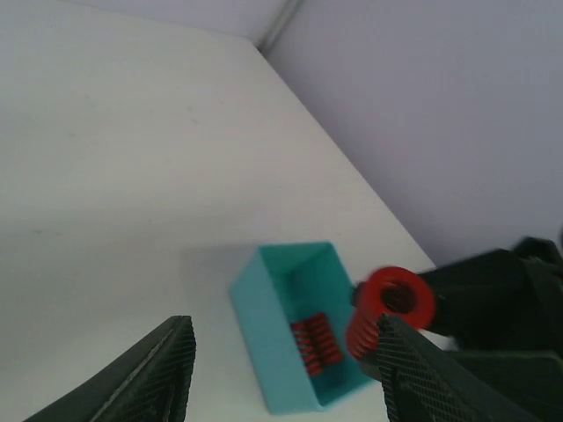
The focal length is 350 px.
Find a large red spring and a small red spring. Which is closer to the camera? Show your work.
Large red spring: pixel (393, 290), depth ≈ 14.2 cm
Small red spring: pixel (313, 365), depth ≈ 32.9 cm
Compare the depths: 14.2 < 32.9
Answer: large red spring
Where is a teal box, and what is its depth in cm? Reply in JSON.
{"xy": [292, 281], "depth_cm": 40.4}
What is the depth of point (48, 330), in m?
0.243
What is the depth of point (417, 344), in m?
0.072
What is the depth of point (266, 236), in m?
0.427
